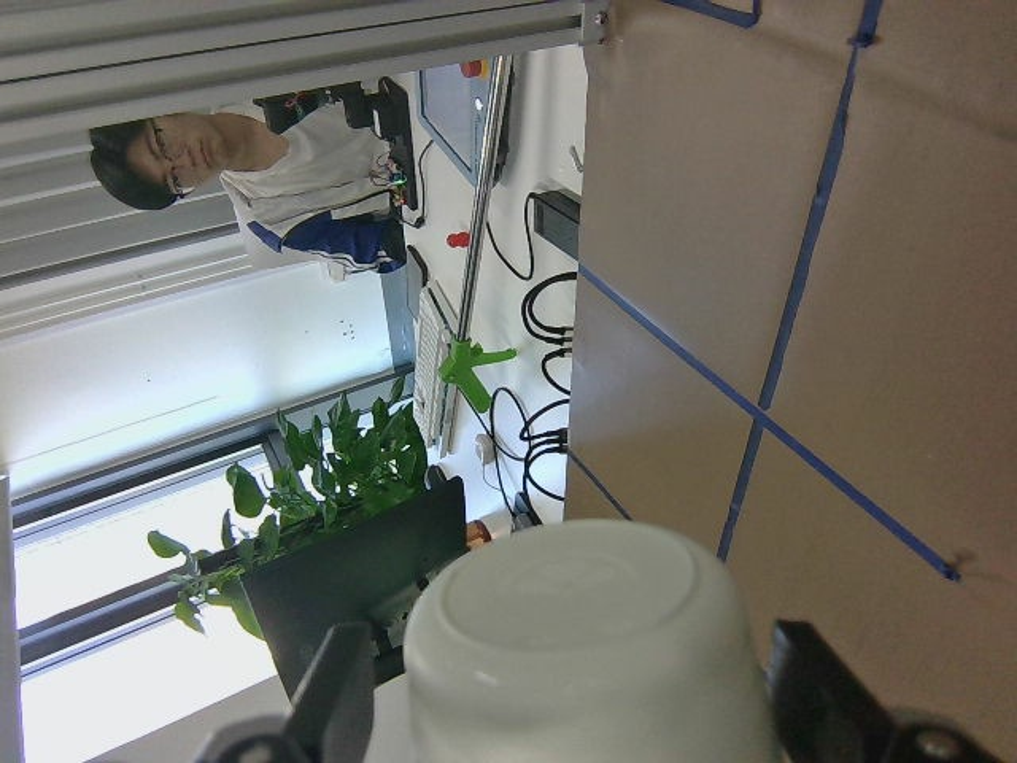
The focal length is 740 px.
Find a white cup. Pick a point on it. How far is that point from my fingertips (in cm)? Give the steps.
Where the fingertips would meet: at (566, 647), depth ≈ 16.0 cm
White cup: at (588, 639), depth ≈ 13.0 cm
Ahead = object depth − fingertip depth = 13.0 − 16.0 = -3.0 cm
Right of the fingertips ≈ 0.2 cm
Down from the fingertips ≈ -1.2 cm
Straight-line distance = √(ahead² + right² + down²) = √((-3.0)² + 0.2² + (-1.2)²) = 3.2 cm
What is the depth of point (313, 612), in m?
1.021
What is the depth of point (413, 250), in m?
1.330
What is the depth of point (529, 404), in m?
1.085
